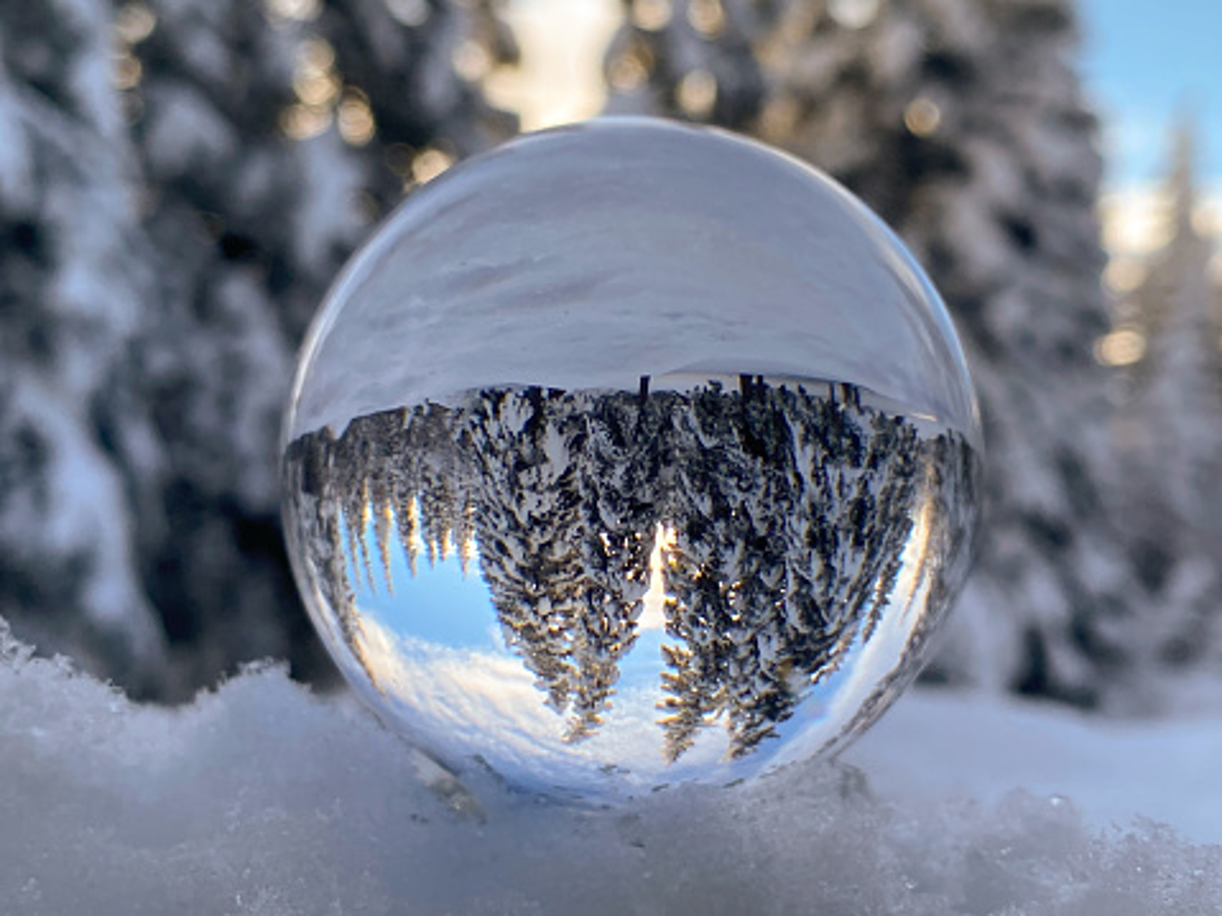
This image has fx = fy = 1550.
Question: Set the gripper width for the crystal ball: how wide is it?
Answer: 80 mm

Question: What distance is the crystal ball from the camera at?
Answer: 173 mm

